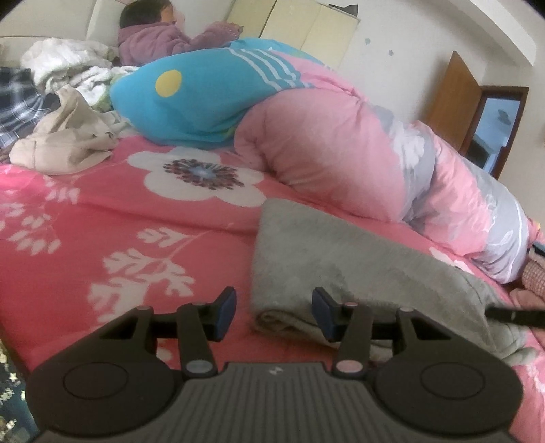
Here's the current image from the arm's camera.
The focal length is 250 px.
<question>Could you estimate how far the point at (427,119) is from the camera?</question>
<answer>Along the camera's viewing axis, the point at (427,119) is 2.010 meters out.</answer>
<question>Which is farther out, the point at (133,231) or the point at (105,255)?</question>
<answer>Of the two, the point at (133,231) and the point at (105,255), the farther is the point at (133,231).</answer>
<question>What is the direct line distance between the point at (105,255) and the point at (244,332)?</question>
<answer>The 3D distance between the point at (105,255) and the point at (244,332) comes to 0.126 meters.</answer>
<question>Tell me how far into the scene the point at (183,128) sits, measured from the camera.</question>
<answer>The estimated depth of the point at (183,128) from the camera is 0.426 meters.</answer>
<question>Depth of the point at (187,364) from the viewer?</question>
<answer>The point at (187,364) sits 0.061 meters from the camera.</answer>
<question>For this image, determine the depth of the point at (244,332).</question>
<answer>Looking through the camera, the point at (244,332) is about 0.165 meters away.</answer>
